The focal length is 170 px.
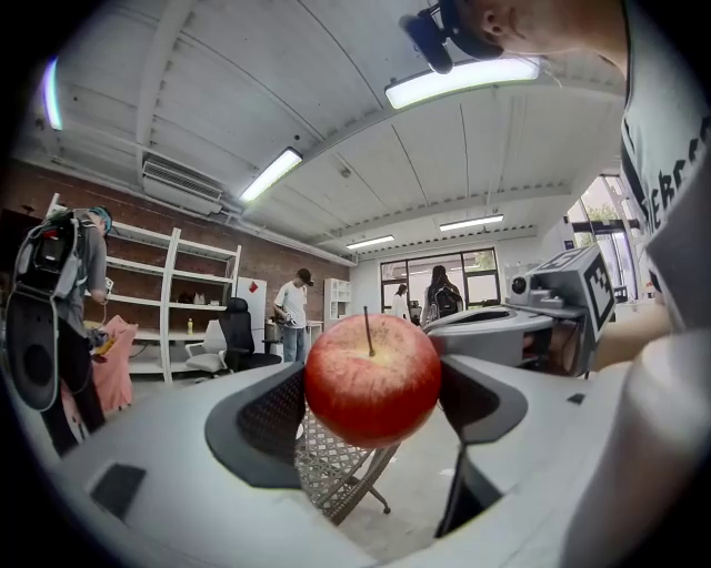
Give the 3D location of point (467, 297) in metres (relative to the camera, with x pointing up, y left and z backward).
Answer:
(-0.412, -2.564, -3.972)

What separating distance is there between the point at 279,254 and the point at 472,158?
366.1cm

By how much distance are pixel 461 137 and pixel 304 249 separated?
3.426 metres

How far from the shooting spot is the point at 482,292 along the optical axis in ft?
12.483

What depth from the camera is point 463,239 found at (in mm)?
3860

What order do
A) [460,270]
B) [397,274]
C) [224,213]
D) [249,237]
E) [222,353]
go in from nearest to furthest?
[222,353]
[224,213]
[249,237]
[460,270]
[397,274]

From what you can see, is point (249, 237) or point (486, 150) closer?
point (486, 150)

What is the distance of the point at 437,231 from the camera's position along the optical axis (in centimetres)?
366.0

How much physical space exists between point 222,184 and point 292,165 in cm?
127.6

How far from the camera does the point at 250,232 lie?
99.72 inches

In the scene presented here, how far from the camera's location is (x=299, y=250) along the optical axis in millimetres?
3686

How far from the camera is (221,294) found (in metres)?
2.163

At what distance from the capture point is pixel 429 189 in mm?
2172

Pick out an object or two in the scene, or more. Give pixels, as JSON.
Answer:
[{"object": "apple", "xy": [372, 377]}]

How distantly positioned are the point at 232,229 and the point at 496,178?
165.55 inches

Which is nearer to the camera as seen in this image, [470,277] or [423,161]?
[423,161]

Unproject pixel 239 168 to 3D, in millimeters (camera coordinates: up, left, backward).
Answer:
(1386, 1558, -1496)

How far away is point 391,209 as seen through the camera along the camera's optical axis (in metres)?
2.739
